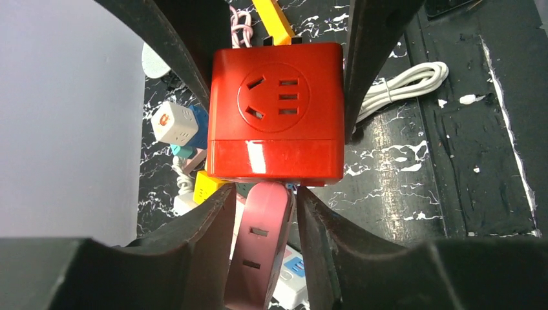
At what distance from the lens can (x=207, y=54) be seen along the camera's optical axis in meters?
0.128

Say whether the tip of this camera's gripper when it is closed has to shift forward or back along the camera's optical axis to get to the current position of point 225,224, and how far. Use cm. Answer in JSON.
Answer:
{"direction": "back", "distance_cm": 2.4}

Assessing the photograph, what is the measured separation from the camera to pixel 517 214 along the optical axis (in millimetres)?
306

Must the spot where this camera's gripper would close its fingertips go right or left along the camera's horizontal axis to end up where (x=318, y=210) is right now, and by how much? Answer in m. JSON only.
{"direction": "right", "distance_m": 0.021}

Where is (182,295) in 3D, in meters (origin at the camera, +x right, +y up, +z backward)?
(-0.021, -0.034, -0.068)

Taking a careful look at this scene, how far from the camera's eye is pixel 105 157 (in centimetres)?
71.9

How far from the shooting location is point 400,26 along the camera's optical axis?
88 millimetres

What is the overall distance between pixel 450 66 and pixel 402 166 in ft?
0.487

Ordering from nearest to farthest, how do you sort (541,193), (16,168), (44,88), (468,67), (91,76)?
(541,193), (468,67), (16,168), (44,88), (91,76)

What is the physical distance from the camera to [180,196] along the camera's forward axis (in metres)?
0.539

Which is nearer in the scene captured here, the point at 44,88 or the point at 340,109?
the point at 340,109

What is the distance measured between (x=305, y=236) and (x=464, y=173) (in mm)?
320

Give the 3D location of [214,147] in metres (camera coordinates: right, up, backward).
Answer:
(-0.023, 0.004, -0.120)

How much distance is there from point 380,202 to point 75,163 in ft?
2.220

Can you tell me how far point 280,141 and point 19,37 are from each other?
0.800 meters

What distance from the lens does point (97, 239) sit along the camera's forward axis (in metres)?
0.667

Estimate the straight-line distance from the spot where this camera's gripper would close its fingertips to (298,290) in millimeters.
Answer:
268

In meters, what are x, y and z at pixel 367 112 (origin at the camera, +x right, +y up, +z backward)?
(0.147, 0.067, -0.415)

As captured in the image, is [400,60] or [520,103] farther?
[400,60]

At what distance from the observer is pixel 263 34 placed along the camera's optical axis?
0.584 metres

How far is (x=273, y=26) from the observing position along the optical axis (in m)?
0.506

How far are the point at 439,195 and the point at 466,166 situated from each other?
0.047 m

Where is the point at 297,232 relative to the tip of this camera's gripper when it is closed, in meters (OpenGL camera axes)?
(0.050, -0.105, -0.311)

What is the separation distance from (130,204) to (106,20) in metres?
0.531

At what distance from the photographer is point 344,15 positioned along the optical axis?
0.479 meters

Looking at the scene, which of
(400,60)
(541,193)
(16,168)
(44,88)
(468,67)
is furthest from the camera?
(44,88)

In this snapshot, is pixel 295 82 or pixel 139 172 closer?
pixel 295 82
